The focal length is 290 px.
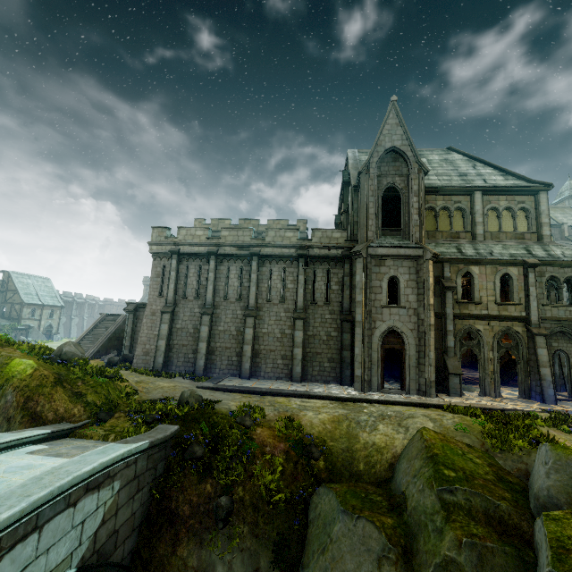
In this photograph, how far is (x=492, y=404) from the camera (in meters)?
15.2

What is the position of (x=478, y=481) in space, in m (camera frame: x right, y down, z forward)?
(4.91, 4.98, 7.29)

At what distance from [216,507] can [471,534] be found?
262 inches

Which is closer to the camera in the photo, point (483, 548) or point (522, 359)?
point (483, 548)

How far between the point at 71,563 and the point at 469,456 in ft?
33.4

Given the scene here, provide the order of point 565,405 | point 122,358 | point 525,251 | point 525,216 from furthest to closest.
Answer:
point 122,358, point 525,216, point 525,251, point 565,405

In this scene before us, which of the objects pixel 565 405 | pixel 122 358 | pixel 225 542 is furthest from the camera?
pixel 122 358

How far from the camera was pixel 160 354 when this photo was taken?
20.1 metres

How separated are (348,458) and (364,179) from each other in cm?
1612

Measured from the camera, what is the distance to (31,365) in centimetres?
1057

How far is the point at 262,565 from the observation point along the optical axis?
8250 millimetres

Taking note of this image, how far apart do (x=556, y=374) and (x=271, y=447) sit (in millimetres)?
20438

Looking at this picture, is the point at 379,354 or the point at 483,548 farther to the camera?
the point at 379,354

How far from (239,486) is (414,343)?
493 inches

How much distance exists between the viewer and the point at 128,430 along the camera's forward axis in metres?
9.52

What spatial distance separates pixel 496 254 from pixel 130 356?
92.9 ft

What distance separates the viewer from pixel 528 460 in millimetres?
8961

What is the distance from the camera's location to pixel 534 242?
19219mm

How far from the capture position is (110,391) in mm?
11531

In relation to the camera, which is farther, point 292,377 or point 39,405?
point 292,377

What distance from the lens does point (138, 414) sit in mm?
10648

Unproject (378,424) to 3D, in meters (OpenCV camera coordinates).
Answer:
(3.85, 5.74, 11.89)

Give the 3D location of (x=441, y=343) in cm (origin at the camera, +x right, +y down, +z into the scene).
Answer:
(971, 361, 1791)
